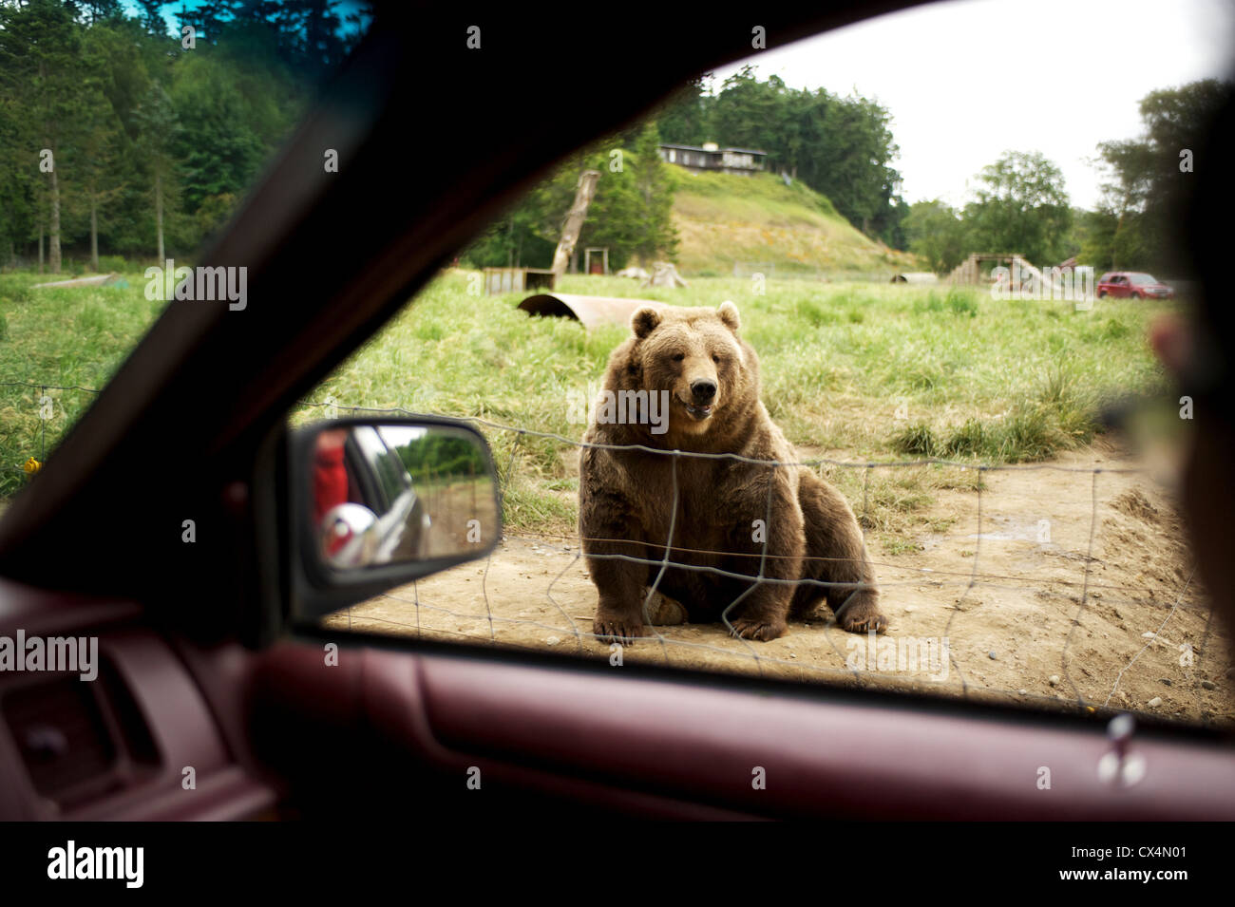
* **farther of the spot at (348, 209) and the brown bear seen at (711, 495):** the brown bear seen at (711, 495)
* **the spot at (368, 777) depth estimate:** 2.35 m
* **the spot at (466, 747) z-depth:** 2.35 m
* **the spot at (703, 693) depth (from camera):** 2.28 m
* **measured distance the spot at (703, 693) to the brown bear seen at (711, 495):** 2.14 m
